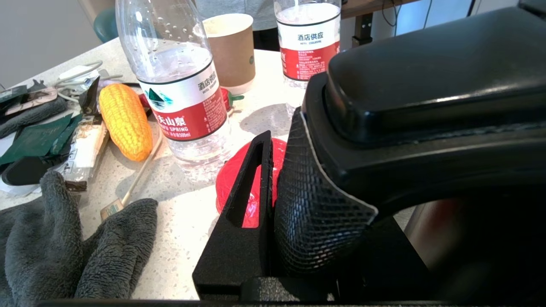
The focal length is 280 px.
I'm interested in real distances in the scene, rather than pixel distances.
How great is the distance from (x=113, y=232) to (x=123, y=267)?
3.5cm

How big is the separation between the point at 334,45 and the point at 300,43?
36mm

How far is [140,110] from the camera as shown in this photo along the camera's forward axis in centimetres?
34.1

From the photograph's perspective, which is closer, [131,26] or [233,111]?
[131,26]

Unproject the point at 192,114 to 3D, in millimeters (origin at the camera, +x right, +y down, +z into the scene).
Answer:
(-67, -35, 229)

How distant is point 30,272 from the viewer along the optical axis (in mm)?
182

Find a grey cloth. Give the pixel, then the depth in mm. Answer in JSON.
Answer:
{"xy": [63, 247], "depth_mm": 210}

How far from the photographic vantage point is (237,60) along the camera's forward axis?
1.231ft

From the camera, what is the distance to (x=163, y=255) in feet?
0.768

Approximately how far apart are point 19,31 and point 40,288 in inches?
63.24

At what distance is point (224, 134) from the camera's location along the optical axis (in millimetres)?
263

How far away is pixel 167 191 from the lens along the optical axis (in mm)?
285

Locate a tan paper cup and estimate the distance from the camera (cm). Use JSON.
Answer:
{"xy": [232, 51], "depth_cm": 36.5}

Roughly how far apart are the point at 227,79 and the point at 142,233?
242 millimetres

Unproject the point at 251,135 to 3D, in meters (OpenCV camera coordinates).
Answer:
(-0.026, -0.027, 0.340)

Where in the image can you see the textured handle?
[320, 204]

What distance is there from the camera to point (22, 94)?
439mm

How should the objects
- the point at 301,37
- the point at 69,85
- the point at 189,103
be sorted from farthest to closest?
the point at 69,85, the point at 301,37, the point at 189,103

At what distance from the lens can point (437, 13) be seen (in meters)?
1.294

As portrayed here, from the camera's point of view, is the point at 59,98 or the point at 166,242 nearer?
the point at 166,242

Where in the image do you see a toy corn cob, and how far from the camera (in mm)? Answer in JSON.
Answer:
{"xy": [125, 121], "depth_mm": 319}
